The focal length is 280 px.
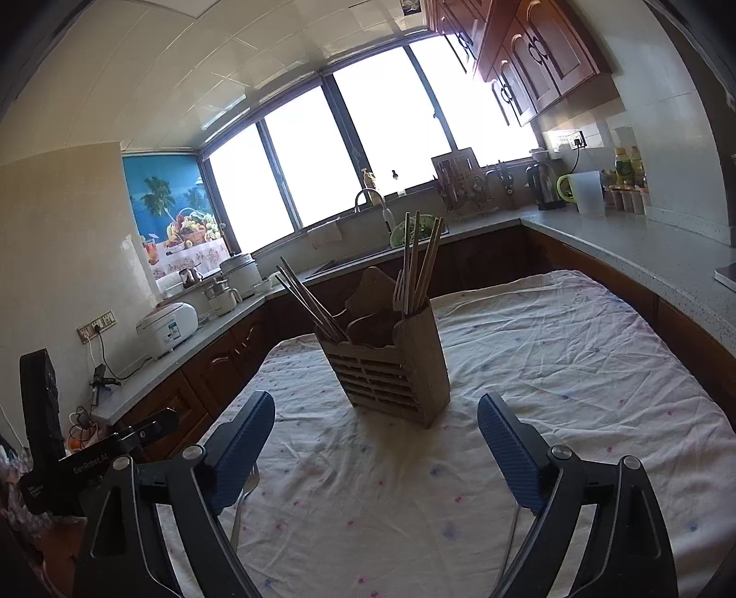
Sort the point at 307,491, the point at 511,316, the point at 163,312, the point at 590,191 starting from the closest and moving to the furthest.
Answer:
the point at 307,491 → the point at 511,316 → the point at 590,191 → the point at 163,312

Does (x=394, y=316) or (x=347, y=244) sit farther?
(x=347, y=244)

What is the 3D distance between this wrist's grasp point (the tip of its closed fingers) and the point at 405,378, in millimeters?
178

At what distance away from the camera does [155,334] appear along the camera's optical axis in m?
1.06

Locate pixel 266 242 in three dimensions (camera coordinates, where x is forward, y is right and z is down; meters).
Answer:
(2.258, -0.926, -0.628)

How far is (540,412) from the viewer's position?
26.3cm

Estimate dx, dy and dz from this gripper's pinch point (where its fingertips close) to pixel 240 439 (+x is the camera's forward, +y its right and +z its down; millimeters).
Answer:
(-49, -45, 5)

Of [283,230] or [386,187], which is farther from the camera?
[283,230]

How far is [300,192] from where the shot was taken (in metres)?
2.05

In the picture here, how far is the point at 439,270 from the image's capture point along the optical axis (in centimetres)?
130.0

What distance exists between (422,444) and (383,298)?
0.597ft

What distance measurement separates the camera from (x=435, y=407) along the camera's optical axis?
1.071 ft

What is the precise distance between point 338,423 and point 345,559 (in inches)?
8.30

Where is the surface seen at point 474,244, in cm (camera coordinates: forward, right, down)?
(120.8, 45.6, -32.7)

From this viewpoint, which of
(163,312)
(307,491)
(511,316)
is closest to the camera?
(307,491)

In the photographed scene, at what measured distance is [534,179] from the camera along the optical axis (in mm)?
1053

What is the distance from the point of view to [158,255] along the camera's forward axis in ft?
4.99

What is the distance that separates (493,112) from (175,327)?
2353 mm

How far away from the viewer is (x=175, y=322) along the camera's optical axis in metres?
1.17

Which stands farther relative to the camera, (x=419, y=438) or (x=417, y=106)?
(x=417, y=106)

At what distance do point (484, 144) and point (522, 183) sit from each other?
1.547 ft

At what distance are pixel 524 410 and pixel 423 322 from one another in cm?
15.7

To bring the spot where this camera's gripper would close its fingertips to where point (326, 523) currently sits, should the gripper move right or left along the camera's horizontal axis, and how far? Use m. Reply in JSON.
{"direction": "left", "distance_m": 0.049}

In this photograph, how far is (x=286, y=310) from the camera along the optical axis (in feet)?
5.18

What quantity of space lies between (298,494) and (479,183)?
1.63 meters

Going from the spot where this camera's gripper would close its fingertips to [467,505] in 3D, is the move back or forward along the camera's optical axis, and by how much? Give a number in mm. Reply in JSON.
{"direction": "forward", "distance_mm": 73}

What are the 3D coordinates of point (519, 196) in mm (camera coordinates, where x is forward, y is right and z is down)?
(1381, 839, -689)
